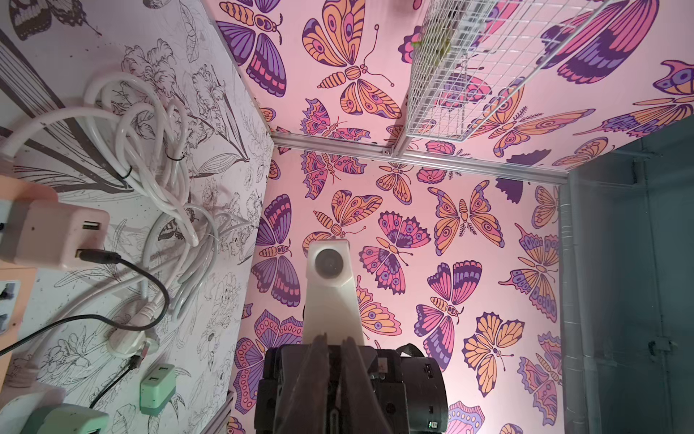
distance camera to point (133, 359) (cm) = 32
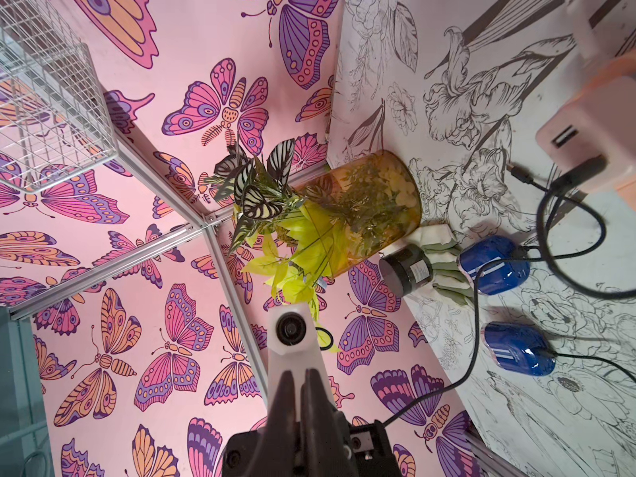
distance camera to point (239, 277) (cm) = 75
